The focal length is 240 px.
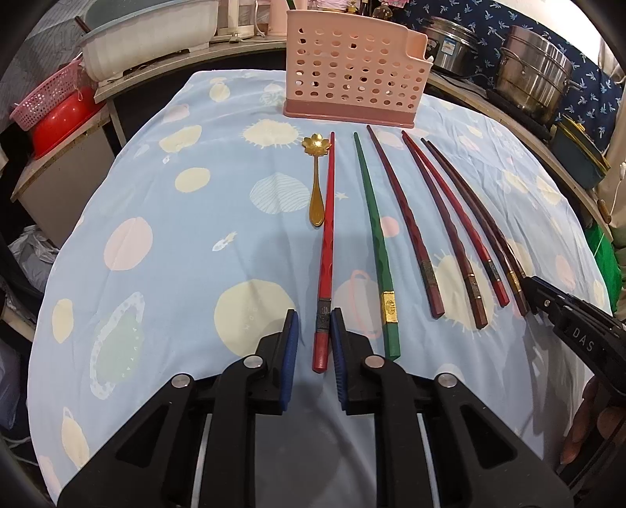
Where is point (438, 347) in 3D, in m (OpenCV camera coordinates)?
(0.074, 0.055, 0.122)

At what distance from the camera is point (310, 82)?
0.235 metres

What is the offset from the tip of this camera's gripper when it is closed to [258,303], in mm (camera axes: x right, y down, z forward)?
(-31, -7, 0)

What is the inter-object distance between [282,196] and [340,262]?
71mm

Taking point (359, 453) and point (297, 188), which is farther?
point (297, 188)

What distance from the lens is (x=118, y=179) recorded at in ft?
0.595

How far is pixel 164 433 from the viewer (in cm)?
4.1

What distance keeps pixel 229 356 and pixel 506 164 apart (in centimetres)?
43.5

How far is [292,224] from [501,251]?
7.32 inches

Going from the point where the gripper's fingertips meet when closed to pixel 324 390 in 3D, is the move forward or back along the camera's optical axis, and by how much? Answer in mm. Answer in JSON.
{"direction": "back", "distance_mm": 25}

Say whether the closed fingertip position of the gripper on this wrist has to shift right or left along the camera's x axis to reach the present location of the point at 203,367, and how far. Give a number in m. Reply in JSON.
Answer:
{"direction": "left", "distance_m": 0.056}

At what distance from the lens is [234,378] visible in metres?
0.067

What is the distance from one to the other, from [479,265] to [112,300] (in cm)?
27.1

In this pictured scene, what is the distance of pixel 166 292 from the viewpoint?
12.6cm

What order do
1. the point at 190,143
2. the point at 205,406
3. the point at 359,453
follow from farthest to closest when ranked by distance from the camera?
the point at 190,143 → the point at 359,453 → the point at 205,406

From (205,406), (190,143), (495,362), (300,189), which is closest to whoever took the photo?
(205,406)

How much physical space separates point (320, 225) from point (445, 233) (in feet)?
0.335

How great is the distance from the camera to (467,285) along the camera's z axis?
5.78 inches

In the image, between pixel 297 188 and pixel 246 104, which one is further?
pixel 246 104

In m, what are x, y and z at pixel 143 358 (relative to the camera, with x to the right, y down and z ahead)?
(-0.094, 0.058, 0.100)

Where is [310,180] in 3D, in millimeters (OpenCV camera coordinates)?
(-3, -62, 196)

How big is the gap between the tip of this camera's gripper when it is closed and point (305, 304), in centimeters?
0.8

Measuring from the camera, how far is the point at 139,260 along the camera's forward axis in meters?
0.135

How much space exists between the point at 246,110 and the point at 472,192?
29.5 centimetres

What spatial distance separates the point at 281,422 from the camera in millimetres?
93

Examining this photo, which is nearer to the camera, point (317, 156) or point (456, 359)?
point (456, 359)

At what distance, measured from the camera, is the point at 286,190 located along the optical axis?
186 millimetres
